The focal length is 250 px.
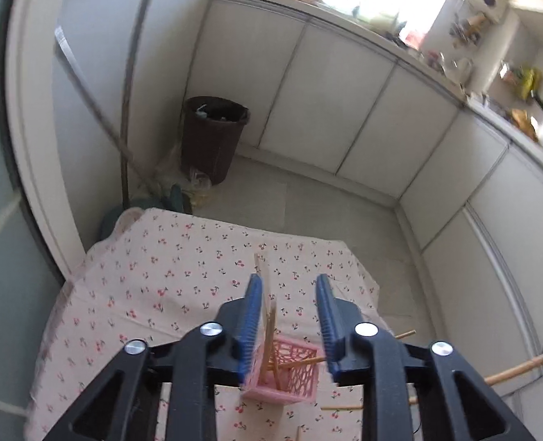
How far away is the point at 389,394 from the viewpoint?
4.8 centimetres

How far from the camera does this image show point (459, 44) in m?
0.999

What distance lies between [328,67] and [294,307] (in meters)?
0.908

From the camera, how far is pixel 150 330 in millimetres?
327

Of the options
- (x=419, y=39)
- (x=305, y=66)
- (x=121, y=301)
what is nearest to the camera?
(x=121, y=301)

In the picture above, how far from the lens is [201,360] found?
2.46 inches

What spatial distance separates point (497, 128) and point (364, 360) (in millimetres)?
1105

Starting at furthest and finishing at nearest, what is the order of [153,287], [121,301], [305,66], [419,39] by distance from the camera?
[419,39] > [305,66] > [153,287] > [121,301]

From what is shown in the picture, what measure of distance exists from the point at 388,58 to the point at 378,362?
1.115 meters

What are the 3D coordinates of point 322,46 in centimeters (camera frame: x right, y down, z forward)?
(18.7, -68.7, 81.1)

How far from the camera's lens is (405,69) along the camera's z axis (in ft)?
2.672

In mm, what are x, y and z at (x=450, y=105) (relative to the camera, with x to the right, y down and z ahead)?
(827, -545, 874)

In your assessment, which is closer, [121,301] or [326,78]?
[121,301]

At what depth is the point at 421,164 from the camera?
3.659 ft

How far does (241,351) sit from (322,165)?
3.940ft

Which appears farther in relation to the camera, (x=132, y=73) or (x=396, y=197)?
(x=396, y=197)

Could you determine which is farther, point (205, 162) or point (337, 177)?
point (337, 177)

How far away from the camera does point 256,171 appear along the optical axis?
118.0cm

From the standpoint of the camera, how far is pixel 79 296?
31.1cm

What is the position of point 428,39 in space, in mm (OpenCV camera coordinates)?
(962, -1154, 1052)

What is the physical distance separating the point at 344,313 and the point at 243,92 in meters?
1.069

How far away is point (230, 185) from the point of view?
105.8 cm

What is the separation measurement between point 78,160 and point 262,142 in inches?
33.16
